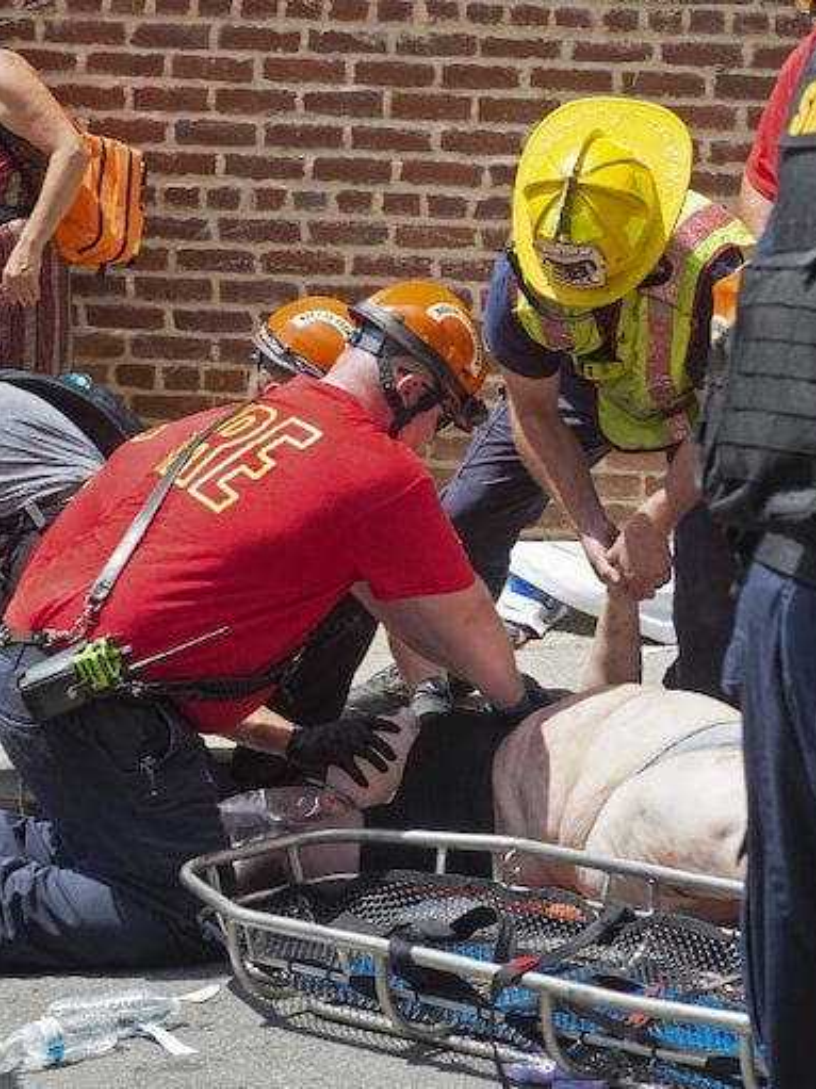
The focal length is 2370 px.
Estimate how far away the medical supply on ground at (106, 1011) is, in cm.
425.4
